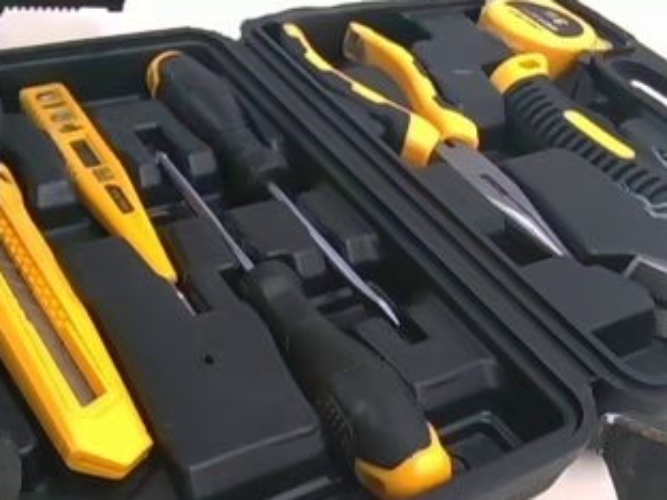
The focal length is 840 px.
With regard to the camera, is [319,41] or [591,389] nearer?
[591,389]

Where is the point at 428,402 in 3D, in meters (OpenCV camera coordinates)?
(0.026, 0.043, 0.232)

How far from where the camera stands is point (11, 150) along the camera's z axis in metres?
0.28

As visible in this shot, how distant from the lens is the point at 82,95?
12.82 inches

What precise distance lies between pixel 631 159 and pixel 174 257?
0.18 metres

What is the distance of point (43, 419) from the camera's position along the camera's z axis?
197mm

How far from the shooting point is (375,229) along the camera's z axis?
0.919 ft

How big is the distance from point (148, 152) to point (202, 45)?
7.5 cm

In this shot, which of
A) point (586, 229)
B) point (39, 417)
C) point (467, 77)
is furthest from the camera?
point (467, 77)

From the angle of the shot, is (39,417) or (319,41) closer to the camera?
(39,417)

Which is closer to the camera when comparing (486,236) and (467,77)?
(486,236)

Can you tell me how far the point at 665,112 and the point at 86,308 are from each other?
26.0 cm

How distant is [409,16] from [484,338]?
208mm

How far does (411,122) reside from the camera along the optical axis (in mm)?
322

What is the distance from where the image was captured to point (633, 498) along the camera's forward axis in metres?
0.09

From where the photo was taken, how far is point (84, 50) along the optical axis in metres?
0.32

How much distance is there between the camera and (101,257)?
244 millimetres

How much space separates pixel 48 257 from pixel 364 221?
0.10m

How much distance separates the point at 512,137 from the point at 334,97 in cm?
7.8

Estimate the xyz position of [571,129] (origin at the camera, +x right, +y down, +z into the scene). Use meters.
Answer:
(0.092, -0.046, 0.344)

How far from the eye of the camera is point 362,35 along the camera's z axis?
0.38 meters

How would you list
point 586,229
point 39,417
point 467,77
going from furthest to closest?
point 467,77
point 586,229
point 39,417

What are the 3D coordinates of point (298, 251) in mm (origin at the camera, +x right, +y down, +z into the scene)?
(-12, 1, 266)
